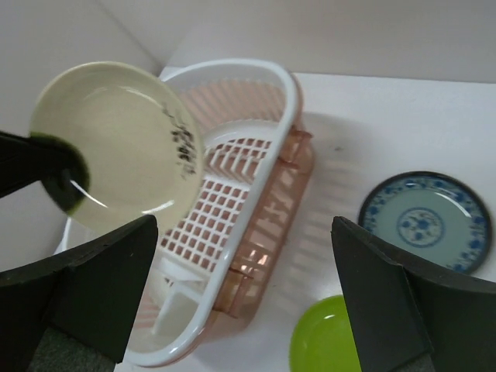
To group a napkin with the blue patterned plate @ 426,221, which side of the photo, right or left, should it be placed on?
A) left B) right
B) right

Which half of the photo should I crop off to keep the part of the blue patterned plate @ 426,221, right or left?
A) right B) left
B) left

